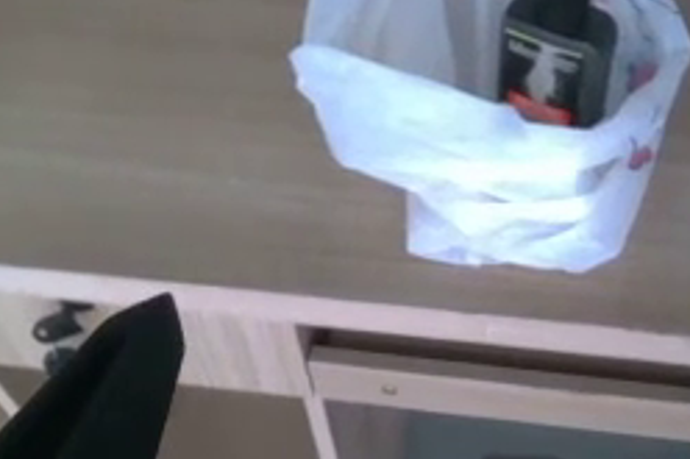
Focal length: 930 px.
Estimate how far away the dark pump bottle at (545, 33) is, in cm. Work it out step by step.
Actual span ≈ 6.2 cm
Edges: (505, 27), (613, 43)
Span in pixels = √((613 − 505)² + (43 − 27)²) = 109 px
Distance = focal length × actual span / span in pixels = 930 × 6.2 / 109 = 52.9 cm
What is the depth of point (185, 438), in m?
1.163
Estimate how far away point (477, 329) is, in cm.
54.2
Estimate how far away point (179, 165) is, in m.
0.599
